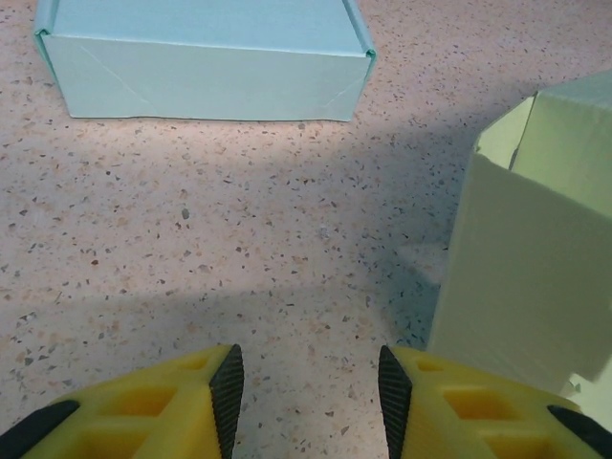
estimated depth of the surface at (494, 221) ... 3.5 inches
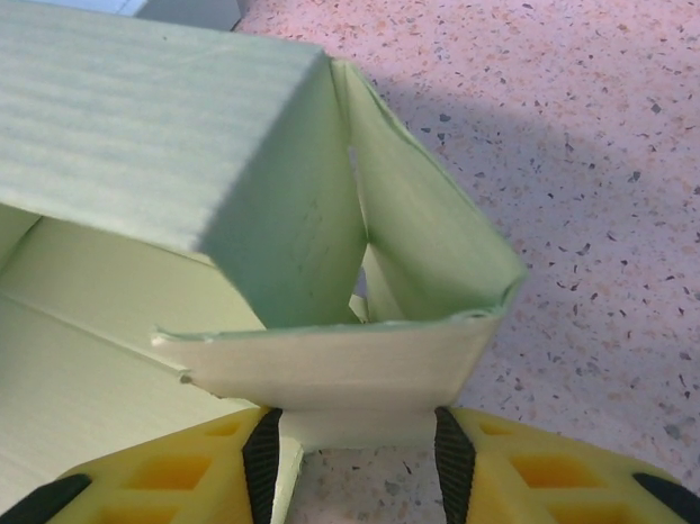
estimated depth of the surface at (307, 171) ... 2.8 inches
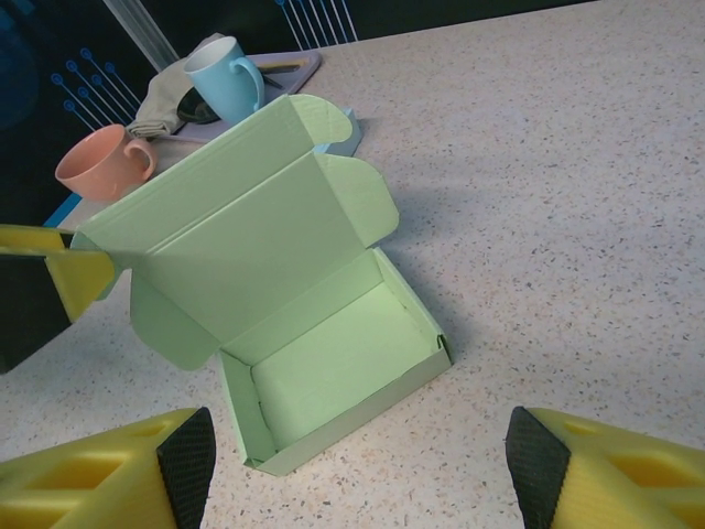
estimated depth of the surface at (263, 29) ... 29.0 inches
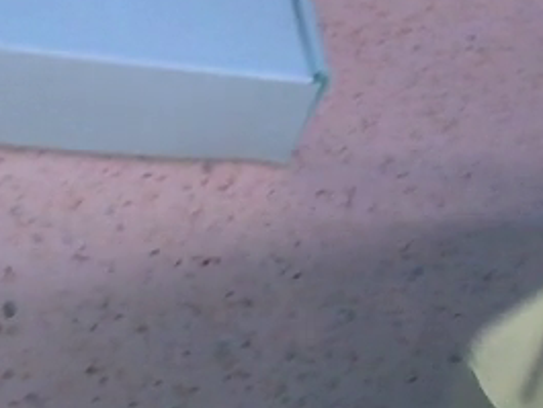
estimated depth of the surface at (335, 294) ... 10.9 inches
